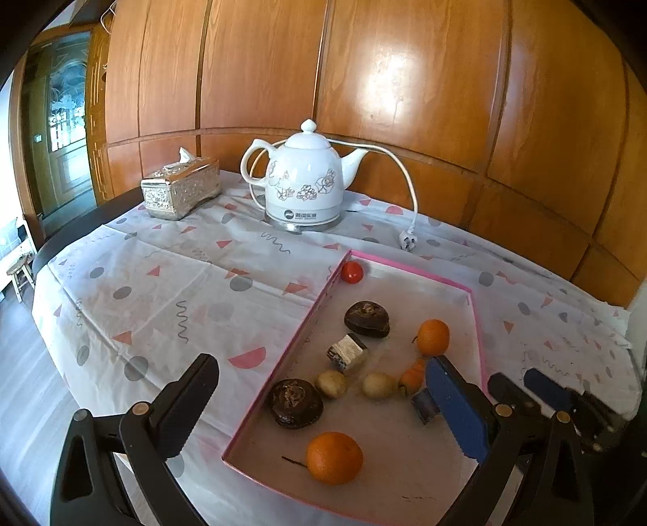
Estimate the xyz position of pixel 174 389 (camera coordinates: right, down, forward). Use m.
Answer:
(-0.053, 0.039, 0.072)

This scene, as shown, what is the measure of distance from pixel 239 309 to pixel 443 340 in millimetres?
224

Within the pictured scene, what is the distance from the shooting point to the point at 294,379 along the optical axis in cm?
18.9

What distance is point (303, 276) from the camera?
13.00 inches

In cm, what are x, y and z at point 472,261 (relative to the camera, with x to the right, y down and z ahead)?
(29.4, -3.9, 42.1)

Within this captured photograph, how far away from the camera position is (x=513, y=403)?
4.28 inches

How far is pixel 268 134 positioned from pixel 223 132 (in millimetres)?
147

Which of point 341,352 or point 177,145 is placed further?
point 177,145

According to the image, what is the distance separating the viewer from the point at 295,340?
0.220 metres

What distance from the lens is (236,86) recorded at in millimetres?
467

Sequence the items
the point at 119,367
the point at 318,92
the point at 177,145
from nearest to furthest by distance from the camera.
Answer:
the point at 119,367
the point at 318,92
the point at 177,145

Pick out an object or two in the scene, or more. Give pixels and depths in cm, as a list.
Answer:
- white floral electric kettle (304, 182): 38.1 cm
- cut block (347, 353): 20.6 cm
- silver tissue box (180, 188): 42.2 cm
- red cherry tomato (351, 272): 31.6 cm
- pink-rimmed white tray (408, 269): 32.9 cm

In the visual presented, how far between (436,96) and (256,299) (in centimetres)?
49.9

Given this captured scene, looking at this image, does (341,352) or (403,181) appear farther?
(403,181)

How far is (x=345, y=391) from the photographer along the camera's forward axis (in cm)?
19.5

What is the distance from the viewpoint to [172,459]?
0.130 meters

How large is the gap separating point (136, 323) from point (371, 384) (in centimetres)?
26.6

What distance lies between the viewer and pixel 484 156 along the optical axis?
15.15 inches
